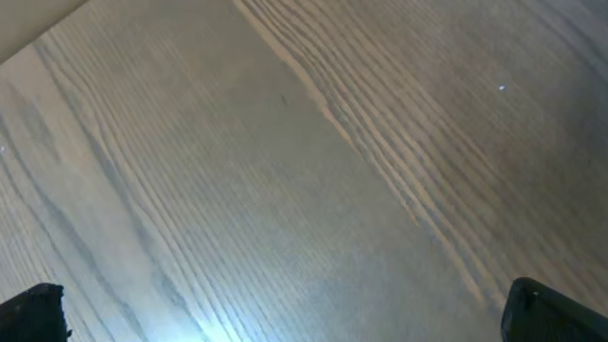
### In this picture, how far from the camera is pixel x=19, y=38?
444 mm

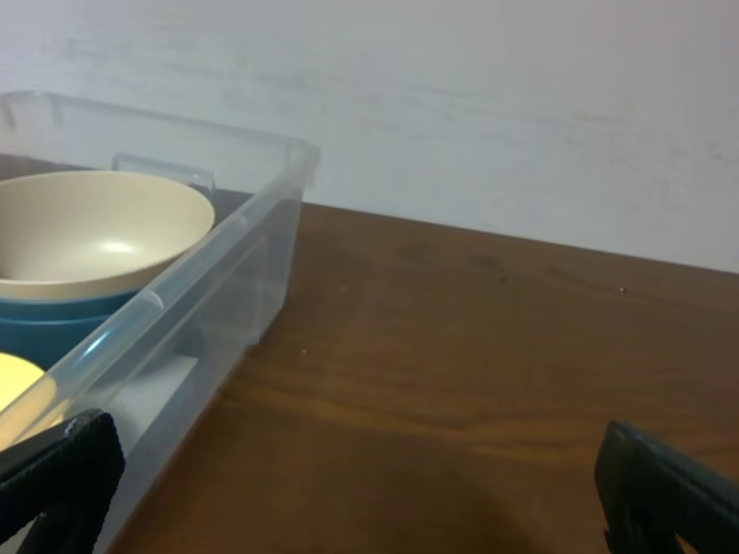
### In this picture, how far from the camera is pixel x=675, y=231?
606 mm

